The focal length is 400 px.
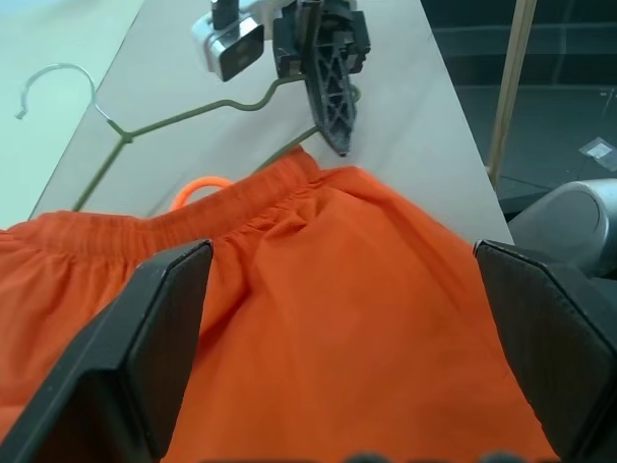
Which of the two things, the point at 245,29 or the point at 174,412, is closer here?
the point at 174,412

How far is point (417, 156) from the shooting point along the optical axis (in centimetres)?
31.5

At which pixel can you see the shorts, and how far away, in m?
[316,326], 0.229 m

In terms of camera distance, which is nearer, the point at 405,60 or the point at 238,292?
the point at 238,292

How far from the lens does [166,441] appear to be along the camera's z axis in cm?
7.2

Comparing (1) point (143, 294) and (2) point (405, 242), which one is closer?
(1) point (143, 294)

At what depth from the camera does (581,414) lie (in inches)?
2.61

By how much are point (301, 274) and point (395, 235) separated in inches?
2.51

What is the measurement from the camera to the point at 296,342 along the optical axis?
22.7 centimetres

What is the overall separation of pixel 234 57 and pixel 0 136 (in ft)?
1.242

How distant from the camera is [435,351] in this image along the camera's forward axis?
20.8 centimetres

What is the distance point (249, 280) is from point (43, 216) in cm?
15.1

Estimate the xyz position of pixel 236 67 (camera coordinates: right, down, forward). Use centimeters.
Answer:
(-5.2, -11.8, 28.9)

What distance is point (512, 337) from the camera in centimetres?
8.8

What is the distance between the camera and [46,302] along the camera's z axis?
0.799 feet

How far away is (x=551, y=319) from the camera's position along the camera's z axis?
7.3cm

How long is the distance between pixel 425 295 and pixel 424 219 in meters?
0.049

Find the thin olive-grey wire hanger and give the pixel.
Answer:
(175, 117)

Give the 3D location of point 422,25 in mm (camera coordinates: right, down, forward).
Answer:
(118, -214, 419)
